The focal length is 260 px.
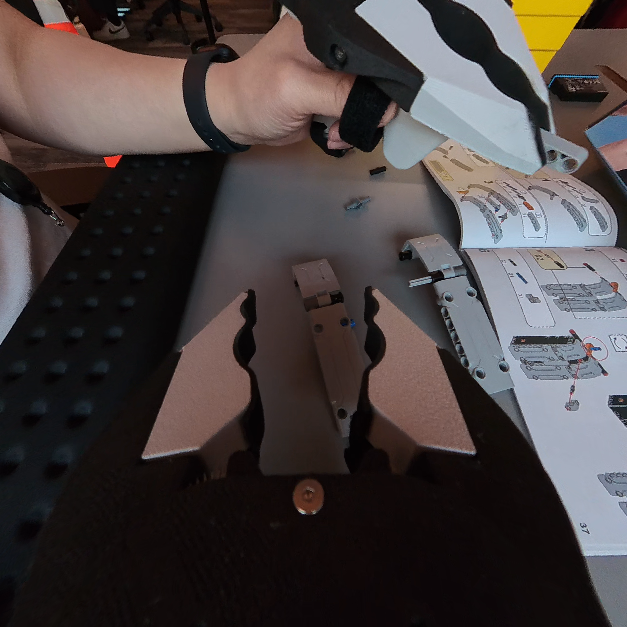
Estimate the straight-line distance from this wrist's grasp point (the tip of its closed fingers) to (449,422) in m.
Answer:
0.101

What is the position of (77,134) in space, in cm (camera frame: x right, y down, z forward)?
(-20.7, -15.8, 23.1)

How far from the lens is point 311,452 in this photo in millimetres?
143

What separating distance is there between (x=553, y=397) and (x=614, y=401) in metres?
0.034

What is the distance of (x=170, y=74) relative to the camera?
194mm

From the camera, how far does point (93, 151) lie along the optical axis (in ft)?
0.808

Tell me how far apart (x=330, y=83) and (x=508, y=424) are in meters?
0.166

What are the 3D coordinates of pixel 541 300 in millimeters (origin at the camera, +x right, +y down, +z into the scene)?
(156, -9, 180)

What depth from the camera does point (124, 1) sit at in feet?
8.284

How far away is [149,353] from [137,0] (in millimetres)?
4444

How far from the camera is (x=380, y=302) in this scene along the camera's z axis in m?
0.118

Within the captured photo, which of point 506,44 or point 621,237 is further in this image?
point 621,237

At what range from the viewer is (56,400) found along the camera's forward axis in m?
0.138

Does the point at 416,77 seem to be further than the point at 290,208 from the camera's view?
No

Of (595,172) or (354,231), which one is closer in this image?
(354,231)

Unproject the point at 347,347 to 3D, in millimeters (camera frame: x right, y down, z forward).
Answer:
(20, 20, 152)

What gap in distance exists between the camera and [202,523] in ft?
0.153

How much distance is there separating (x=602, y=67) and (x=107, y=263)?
68.0 centimetres

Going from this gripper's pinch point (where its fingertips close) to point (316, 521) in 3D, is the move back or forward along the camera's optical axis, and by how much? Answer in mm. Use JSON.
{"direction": "back", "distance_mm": 106}

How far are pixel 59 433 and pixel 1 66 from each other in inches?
11.52

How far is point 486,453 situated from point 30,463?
18.7 centimetres

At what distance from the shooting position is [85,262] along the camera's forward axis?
18.4cm

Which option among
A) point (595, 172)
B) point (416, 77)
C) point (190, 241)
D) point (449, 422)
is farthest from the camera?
point (595, 172)

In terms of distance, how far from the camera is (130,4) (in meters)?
2.622

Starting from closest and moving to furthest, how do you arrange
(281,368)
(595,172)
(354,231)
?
(281,368) < (354,231) < (595,172)

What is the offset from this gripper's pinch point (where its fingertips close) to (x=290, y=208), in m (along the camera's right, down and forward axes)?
(-0.019, -0.083, 0.088)

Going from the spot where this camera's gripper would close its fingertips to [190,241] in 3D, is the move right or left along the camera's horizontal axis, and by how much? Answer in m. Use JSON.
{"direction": "left", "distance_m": 0.094}
